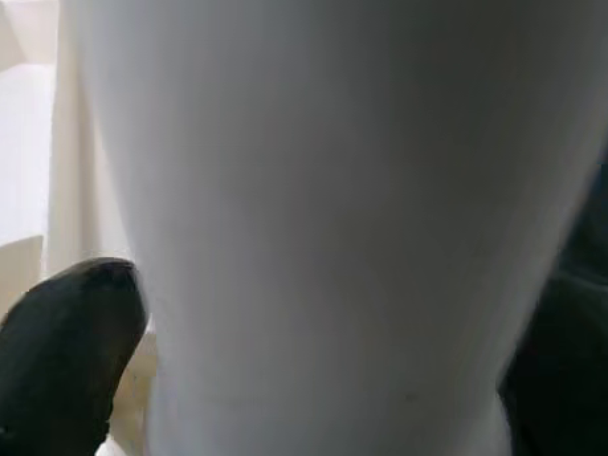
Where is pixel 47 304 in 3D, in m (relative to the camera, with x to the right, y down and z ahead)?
(-0.034, 0.010, 0.068)

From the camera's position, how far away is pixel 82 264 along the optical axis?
0.273 feet

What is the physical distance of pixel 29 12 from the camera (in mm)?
211

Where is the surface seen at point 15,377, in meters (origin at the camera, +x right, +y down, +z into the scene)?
(-0.032, 0.017, 0.057)

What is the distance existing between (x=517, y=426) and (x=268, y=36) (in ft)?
0.170

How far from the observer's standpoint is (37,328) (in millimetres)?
63

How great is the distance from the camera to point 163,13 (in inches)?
2.69

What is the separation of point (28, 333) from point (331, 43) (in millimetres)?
50

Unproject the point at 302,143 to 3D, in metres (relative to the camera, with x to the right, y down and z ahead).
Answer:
(0.000, -0.010, 0.066)

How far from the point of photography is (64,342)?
63 mm

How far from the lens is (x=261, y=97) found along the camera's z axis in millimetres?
61

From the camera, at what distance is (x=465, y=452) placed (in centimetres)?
6.7

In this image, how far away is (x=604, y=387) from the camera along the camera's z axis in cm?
6.3

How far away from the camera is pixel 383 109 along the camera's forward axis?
0.068 metres
